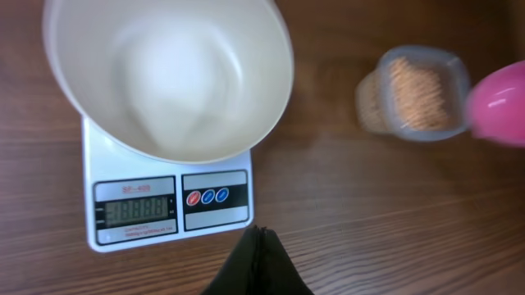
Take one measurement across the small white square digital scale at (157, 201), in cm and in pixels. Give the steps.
Physical span ~ 15.1 cm
Edges: (85, 185), (251, 178)
Apparent span = sqrt((251 - 85)**2 + (185 - 178)**2) = 166 px
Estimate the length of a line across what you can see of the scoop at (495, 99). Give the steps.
Physical span ~ 6.5 cm
Edges: (495, 72), (495, 141)
Apparent span = 141 - 72 = 69 px
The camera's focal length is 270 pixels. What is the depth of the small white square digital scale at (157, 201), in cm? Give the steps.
Depth = focal length * physical span / apparent span = 270 * 15.1 / 166 = 24.6 cm
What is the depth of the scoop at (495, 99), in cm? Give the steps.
Depth = focal length * physical span / apparent span = 270 * 6.5 / 69 = 25.4 cm
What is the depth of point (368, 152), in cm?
38.8
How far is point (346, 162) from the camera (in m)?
0.368
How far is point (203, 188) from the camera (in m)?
0.264
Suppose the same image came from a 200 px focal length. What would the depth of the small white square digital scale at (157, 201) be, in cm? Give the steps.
Depth = focal length * physical span / apparent span = 200 * 15.1 / 166 = 18.2 cm
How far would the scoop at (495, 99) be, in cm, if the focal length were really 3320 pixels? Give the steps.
Depth = focal length * physical span / apparent span = 3320 * 6.5 / 69 = 312.8 cm
